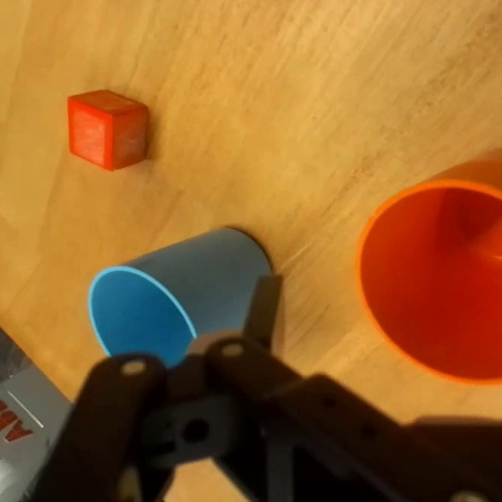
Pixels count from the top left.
Q1. How far away does the blue cup at pixel 197,307 sit from the point where this was shot in m? No need to be exact. Return JSON.
A1. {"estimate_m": 0.27}

Q2. Which has the larger depth value, the orange cup at pixel 466,249 or the red block? Return JSON.
A2. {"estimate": "red block"}

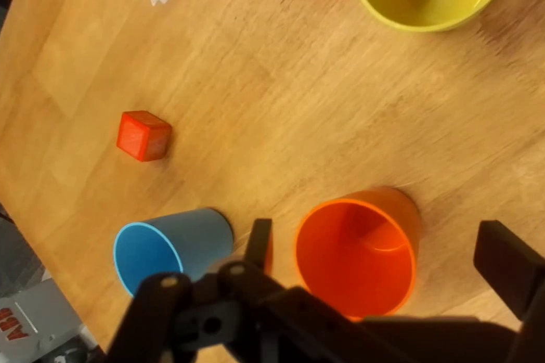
Q3. How far away does the red block sit from the point where this was shot in m? No need to be exact. Return JSON.
A3. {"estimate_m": 0.35}

Q4. Which has the larger depth value, the orange cup at pixel 359,232 or the yellow cup at pixel 418,16? Return JSON.
A4. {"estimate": "orange cup"}

